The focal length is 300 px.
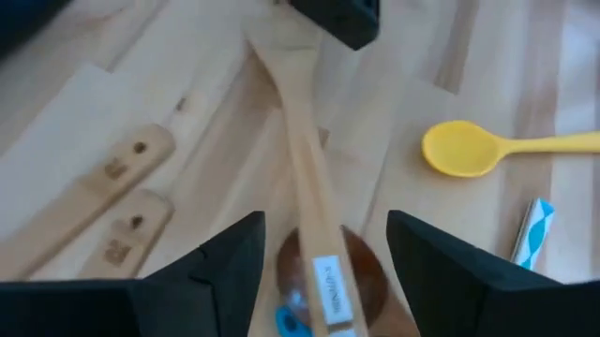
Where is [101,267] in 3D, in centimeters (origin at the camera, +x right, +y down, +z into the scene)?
(-10.8, 5.2, 16.2)

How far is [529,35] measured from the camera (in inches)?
11.44

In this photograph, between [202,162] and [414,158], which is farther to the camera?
[414,158]

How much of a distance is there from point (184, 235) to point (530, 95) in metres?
0.303

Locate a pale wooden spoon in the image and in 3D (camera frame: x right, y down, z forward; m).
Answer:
(300,160), at (-0.001, -0.007, 0.202)

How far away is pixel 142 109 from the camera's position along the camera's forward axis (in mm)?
201

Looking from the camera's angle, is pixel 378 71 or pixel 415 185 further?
pixel 378 71

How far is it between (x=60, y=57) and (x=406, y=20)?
0.272 m

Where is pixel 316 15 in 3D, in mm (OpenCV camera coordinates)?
(7, -79, 153)

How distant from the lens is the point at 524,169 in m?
0.236

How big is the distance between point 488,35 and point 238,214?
280mm

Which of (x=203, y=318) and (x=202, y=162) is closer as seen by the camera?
(x=203, y=318)

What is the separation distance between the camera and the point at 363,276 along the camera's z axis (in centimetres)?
17.0

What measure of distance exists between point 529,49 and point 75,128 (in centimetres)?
38.1

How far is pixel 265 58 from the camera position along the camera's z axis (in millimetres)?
231

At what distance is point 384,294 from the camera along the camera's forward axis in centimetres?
17.3

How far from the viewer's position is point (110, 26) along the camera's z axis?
0.715ft

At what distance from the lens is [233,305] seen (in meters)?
0.071
